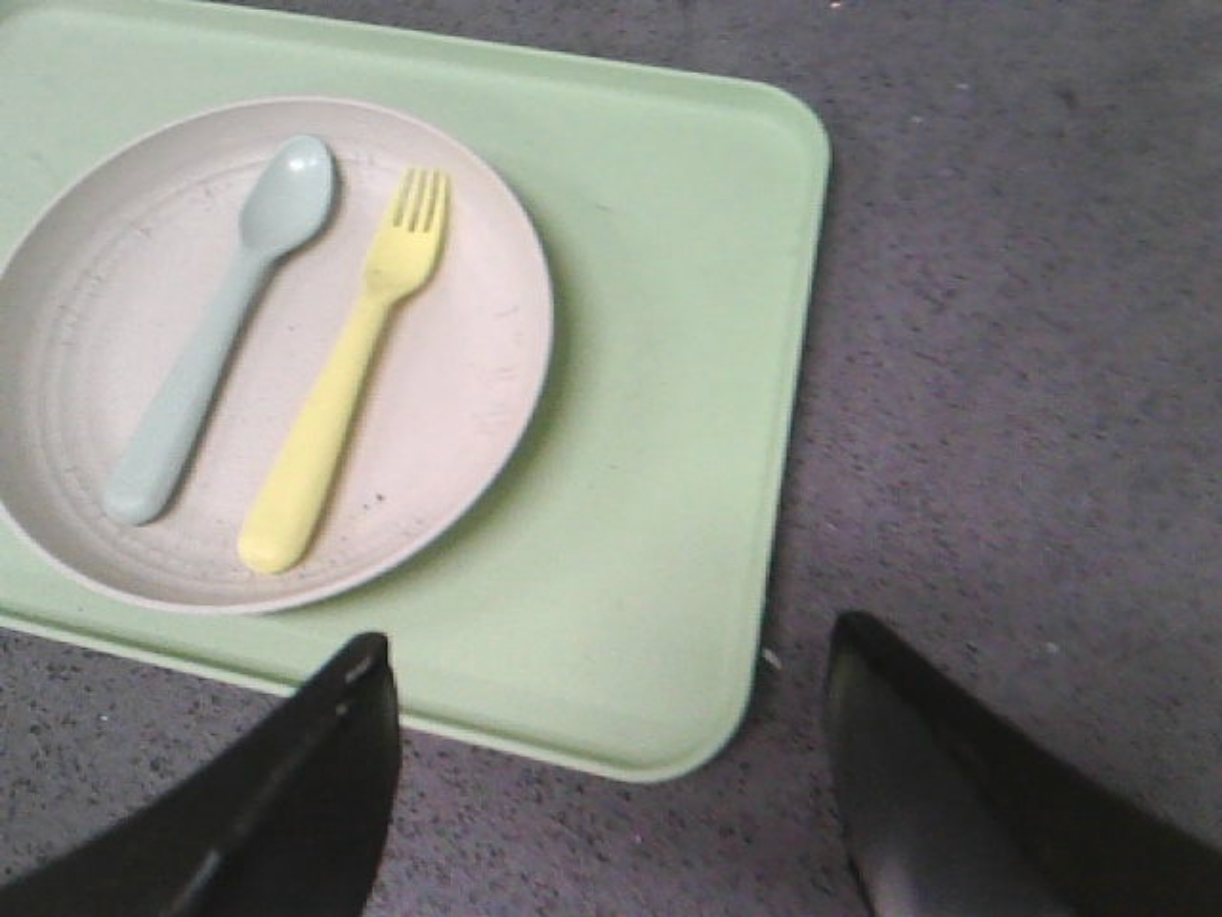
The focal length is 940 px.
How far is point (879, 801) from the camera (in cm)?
9.7
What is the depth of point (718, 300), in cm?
35.0
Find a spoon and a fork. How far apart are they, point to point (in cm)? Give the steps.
Spoon: pixel (212, 327), depth ≈ 34.0 cm
Fork: pixel (344, 402), depth ≈ 32.9 cm
Difference in the image plane ≈ 5.7 cm
Depth difference = 34.0 − 32.9 = 1.1 cm
Straight-line distance = √(difference in the image plane² + depth difference²) = √(5.7² + 1.1²) = 5.8 cm
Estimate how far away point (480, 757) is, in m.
0.290
